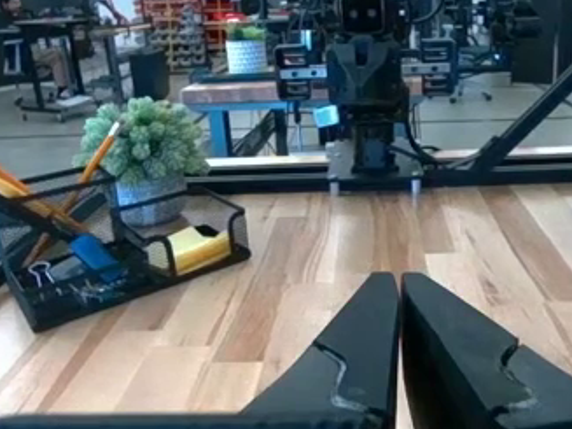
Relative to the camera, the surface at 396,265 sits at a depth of 55.3 centimetres.
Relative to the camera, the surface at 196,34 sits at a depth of 441.1 centimetres.
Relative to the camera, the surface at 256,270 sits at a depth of 57.1 centimetres.
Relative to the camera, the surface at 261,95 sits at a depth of 182.0 centimetres.
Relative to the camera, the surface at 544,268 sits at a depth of 51.2 centimetres.
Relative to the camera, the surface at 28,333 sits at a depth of 50.2 centimetres.
